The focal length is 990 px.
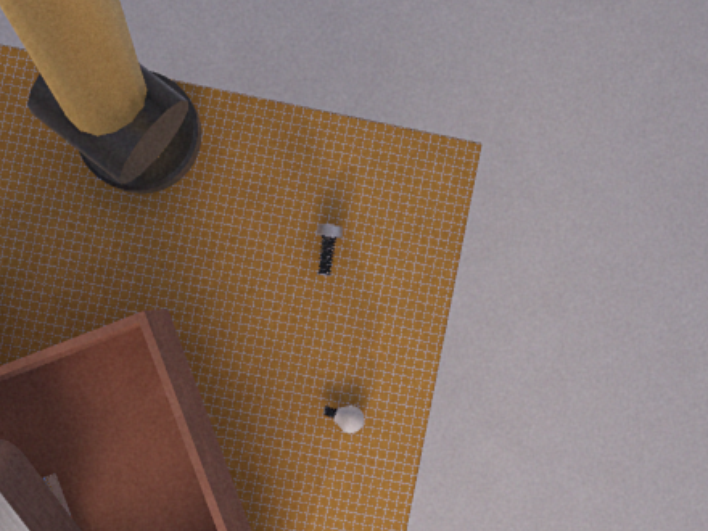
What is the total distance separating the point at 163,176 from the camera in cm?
91.3

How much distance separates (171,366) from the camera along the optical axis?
0.852 metres

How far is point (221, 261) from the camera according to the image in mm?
947

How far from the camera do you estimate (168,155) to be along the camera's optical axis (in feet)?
2.997

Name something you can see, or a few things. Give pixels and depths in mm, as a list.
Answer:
- bolt [327, 246]: 932 mm

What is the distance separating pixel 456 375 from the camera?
1.657 metres

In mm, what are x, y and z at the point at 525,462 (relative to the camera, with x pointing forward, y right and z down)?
(1655, 286, 328)

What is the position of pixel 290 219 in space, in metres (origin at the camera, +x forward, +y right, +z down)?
(0.949, -0.061, -0.045)

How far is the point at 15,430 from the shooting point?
935 mm

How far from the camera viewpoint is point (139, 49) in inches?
65.40

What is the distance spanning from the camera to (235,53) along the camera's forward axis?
65.53 inches
